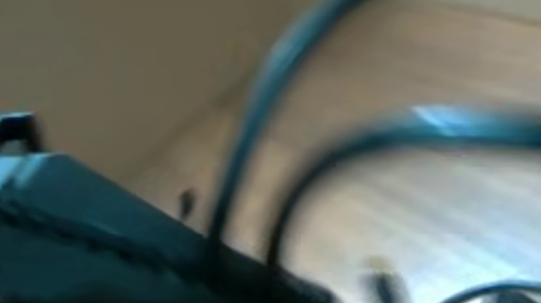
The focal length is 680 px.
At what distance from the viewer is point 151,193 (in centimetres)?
85.9

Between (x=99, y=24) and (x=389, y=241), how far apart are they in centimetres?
46.3

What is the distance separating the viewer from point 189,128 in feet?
3.050

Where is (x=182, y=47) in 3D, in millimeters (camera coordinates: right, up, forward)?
(-118, 142, 901)

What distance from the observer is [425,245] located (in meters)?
0.586

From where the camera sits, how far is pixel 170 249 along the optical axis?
0.482ft

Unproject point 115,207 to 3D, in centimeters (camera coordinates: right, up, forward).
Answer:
(-3.5, -1.2, 15.4)

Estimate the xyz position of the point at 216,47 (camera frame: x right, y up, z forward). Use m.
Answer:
(-0.075, 0.145, 0.921)

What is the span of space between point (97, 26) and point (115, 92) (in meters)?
0.092

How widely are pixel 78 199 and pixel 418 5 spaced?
0.773 metres

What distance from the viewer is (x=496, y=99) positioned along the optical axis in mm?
667

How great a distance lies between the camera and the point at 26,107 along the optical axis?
836mm

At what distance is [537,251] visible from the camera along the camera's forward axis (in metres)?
0.527

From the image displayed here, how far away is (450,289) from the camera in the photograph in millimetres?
543

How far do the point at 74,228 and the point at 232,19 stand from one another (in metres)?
0.798

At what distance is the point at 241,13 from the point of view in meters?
0.923

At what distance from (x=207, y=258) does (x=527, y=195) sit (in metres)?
0.477
